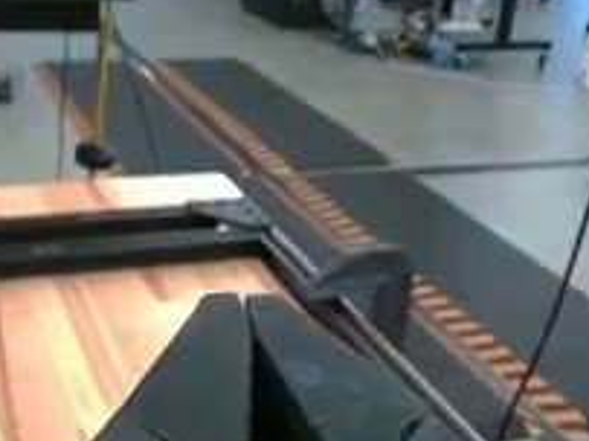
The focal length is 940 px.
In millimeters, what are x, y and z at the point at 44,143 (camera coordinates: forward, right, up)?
(3270, -897, 274)

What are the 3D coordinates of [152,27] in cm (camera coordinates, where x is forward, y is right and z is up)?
(483.5, -75.4, 101.3)

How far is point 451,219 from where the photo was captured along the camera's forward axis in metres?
3.05

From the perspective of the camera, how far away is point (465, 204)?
319.8 centimetres

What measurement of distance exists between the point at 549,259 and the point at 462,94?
1.64 m

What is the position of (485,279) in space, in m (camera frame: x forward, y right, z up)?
(2.702, 0.514, -0.160)

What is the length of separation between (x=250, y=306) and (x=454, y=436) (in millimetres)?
33

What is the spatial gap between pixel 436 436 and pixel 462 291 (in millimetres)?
2595

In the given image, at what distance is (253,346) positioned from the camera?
3.52 inches

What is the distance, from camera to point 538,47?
497.7 cm

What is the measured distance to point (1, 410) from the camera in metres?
0.57

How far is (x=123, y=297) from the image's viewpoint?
2.353ft

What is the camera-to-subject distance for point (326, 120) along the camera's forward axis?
3.80 m

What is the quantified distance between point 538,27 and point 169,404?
221.13 inches

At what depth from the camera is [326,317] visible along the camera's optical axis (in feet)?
2.33

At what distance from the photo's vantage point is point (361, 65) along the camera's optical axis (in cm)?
458.2
